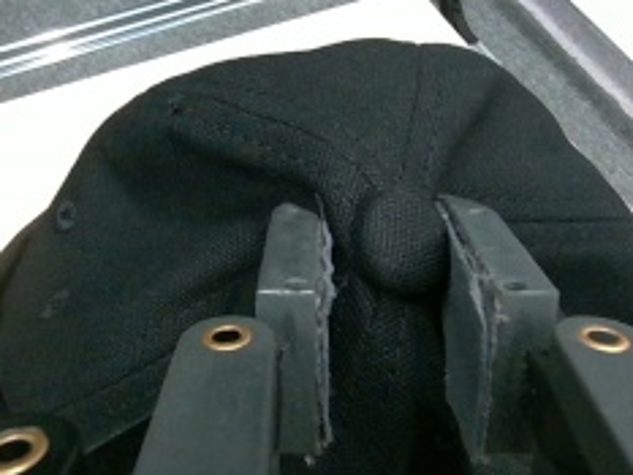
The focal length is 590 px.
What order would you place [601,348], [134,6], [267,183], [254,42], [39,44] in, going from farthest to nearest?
[134,6] → [39,44] → [254,42] → [267,183] → [601,348]

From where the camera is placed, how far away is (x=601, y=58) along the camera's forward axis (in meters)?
1.488

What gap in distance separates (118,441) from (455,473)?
5.4 centimetres

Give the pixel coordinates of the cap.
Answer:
(161, 194)

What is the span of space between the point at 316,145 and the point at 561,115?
1.471 metres

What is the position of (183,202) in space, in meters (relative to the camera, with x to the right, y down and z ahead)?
(-0.028, -0.008, 0.127)

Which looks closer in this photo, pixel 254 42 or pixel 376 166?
pixel 376 166

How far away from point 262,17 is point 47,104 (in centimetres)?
103.1

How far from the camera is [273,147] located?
110mm

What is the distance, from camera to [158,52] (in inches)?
51.12

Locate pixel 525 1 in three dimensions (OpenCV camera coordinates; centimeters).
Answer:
(58.0, -65.6, 158.8)

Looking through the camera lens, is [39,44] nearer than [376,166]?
No

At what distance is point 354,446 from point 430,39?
1.751ft

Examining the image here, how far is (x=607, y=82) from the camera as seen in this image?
1.483 metres

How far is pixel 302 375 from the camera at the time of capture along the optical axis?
7.9 centimetres

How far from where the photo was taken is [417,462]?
9.3 centimetres

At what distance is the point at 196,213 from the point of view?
125 millimetres

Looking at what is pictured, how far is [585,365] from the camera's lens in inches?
2.57

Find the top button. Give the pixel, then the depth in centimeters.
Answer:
[406, 240], 9.3 centimeters
